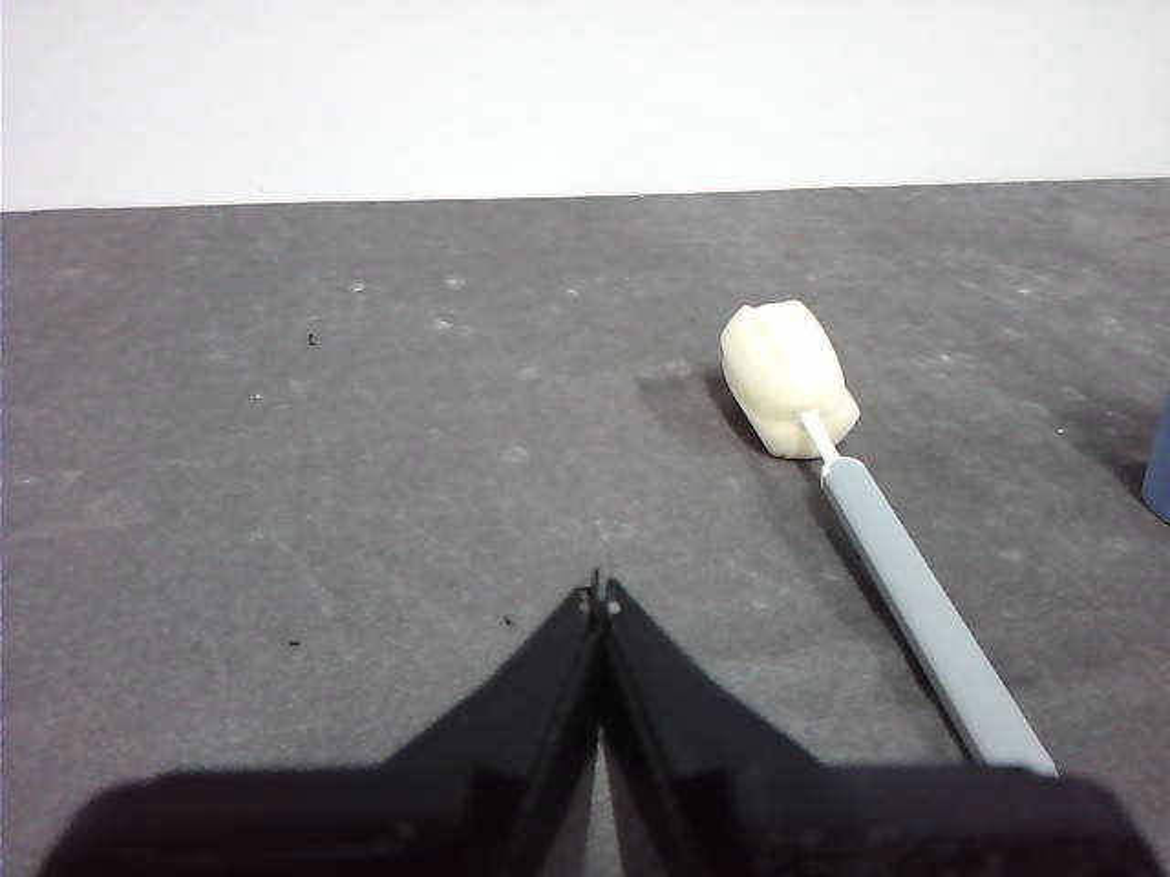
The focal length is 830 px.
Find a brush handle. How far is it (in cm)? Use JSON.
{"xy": [989, 720], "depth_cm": 25.6}
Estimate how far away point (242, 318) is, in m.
0.498
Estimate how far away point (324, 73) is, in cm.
64.2
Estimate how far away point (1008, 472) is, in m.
0.401
